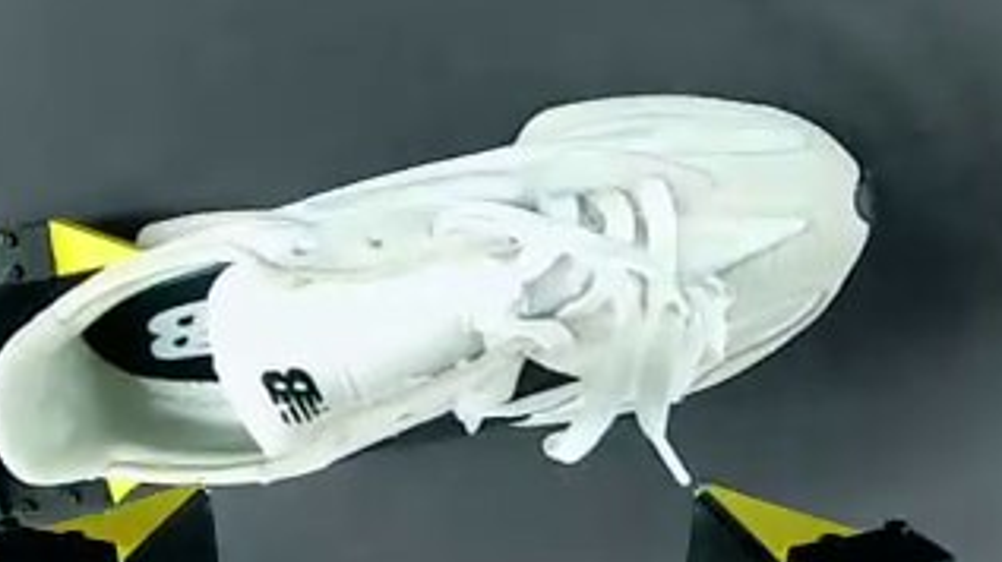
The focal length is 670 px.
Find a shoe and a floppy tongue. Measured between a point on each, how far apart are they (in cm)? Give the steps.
Shoe: at (580, 276), depth ~ 16.7 cm
Floppy tongue: at (314, 348), depth ~ 15.8 cm
Gap in the image plane ~ 6.8 cm
Depth gap = 16.7 - 15.8 = 0.9 cm
Distance = sqrt(gap in the image plane**2 + depth gap**2) = sqrt(6.8**2 + 0.9**2) = 6.9 cm
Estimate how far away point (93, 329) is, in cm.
20.7
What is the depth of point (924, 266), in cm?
24.0
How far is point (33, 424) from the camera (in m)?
0.161
